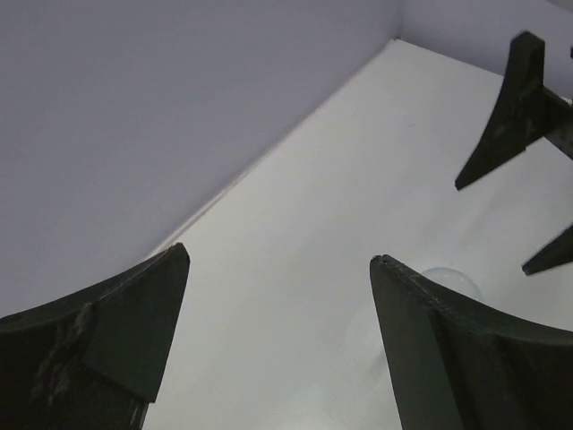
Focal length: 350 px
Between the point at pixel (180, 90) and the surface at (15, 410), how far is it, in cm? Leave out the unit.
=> 48.8
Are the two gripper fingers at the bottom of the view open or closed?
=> The two gripper fingers are open.
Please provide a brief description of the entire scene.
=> The photograph shows a pale, largely empty surface seen at a tilted angle, with a plain greyish area beyond its edge. Two gripper fingers extend into the view from the lower corners, and further pointed dark parts enter from the right. A faint, rounded object, partly hidden by the lower right finger, rests on the surface.
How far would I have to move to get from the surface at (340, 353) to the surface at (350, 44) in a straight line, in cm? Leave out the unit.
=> 58.5
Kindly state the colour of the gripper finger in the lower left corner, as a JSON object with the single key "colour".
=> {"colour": "black"}
